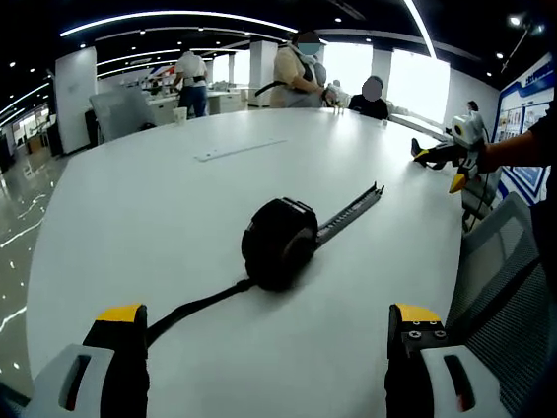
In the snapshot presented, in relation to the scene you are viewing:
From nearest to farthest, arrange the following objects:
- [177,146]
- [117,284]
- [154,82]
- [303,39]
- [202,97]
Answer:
[117,284], [177,146], [303,39], [202,97], [154,82]

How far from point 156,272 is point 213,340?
116 millimetres

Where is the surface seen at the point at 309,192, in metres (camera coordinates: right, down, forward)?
(0.060, -0.032, 0.406)

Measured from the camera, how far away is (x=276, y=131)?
0.783 m

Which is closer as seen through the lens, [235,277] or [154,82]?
[235,277]

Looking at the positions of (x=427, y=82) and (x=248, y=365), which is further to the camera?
(x=427, y=82)

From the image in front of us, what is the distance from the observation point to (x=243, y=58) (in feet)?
18.095

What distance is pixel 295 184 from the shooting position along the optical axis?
429 mm

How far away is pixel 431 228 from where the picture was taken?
336 mm

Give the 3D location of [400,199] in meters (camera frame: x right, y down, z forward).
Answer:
(0.279, -0.022, 0.418)

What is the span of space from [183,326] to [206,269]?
0.080 meters

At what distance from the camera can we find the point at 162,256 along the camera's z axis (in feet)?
0.793

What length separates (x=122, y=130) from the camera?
2.874 feet

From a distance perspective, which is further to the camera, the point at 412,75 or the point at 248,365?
the point at 412,75

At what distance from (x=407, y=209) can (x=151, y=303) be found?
0.475 metres

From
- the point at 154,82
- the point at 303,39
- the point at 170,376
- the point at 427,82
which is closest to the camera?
the point at 170,376

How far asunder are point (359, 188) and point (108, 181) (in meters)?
0.614

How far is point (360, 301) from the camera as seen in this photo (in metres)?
0.215

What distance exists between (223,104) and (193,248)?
3.606 meters

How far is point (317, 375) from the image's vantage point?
0.472 ft

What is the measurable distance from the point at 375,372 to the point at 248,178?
40.1 centimetres

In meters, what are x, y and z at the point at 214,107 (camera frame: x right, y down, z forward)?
(-1.115, -1.780, 3.239)

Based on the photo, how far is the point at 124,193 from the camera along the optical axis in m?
0.359
